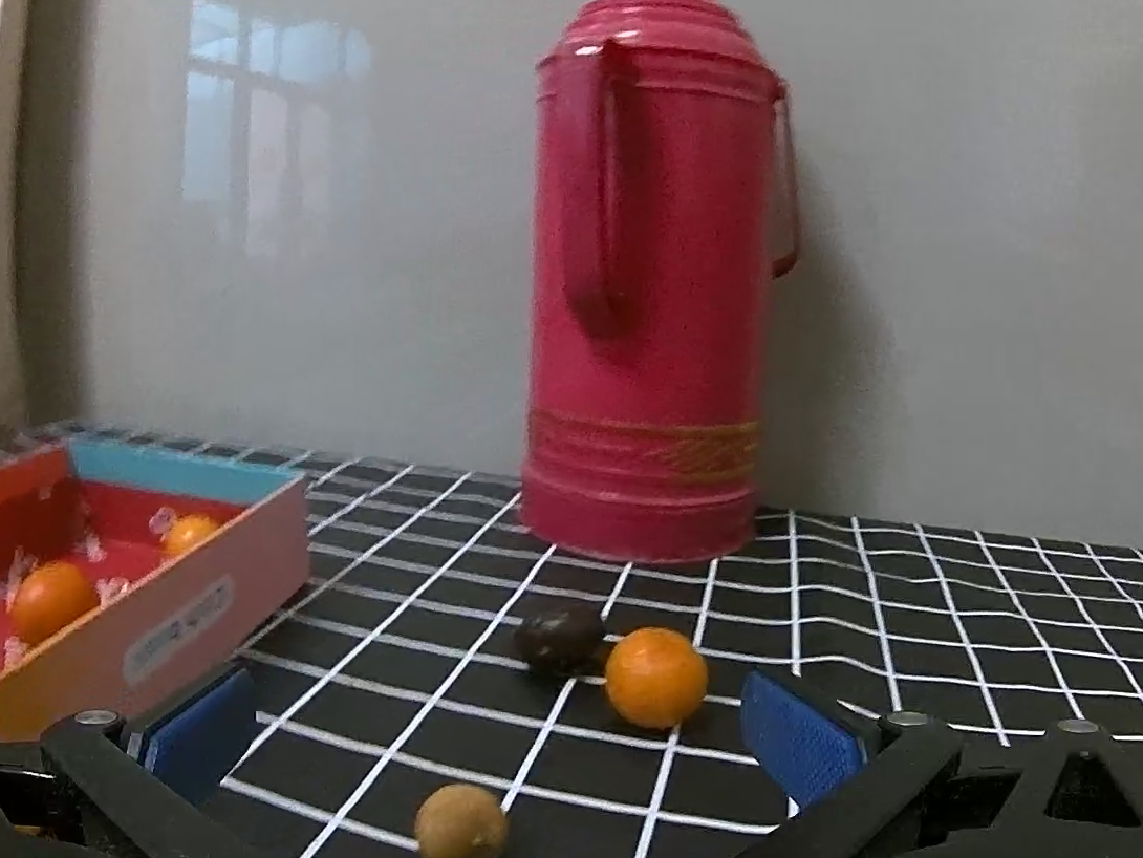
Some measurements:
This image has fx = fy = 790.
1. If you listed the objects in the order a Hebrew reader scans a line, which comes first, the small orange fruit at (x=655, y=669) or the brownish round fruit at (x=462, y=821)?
the small orange fruit
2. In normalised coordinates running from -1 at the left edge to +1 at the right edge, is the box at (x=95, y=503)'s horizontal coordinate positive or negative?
negative
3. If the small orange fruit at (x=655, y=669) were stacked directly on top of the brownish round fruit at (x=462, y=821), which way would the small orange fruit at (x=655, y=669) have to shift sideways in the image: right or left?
left
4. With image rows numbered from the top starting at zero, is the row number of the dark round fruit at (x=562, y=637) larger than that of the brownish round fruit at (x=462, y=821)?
no
